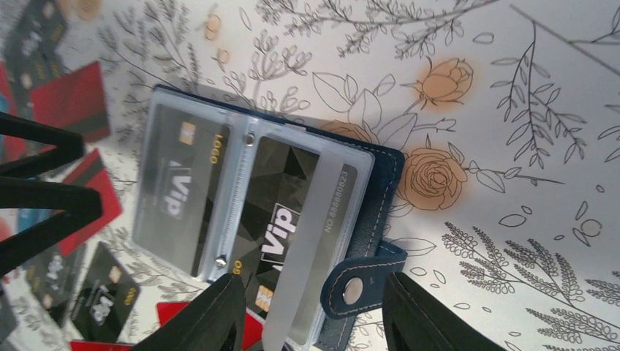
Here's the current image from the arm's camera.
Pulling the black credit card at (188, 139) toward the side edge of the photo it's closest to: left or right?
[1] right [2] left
[2] left
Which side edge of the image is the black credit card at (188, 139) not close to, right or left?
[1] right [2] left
[1] right
